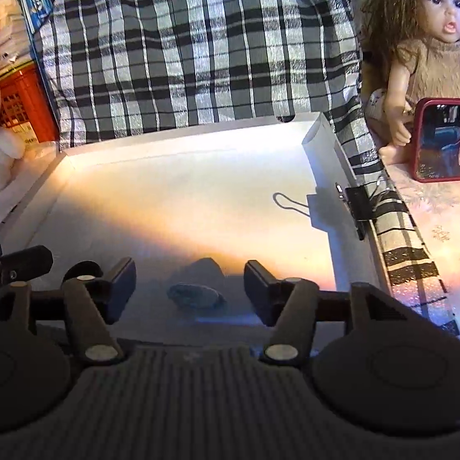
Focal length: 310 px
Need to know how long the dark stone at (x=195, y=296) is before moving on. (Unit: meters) ~0.038 m
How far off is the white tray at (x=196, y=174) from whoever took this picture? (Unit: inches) ~11.8 in
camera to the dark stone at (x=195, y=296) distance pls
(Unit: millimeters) ~189 mm
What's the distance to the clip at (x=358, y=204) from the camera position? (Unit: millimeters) ~185 mm
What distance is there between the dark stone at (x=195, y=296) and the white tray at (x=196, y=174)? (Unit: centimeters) ~13.7 cm
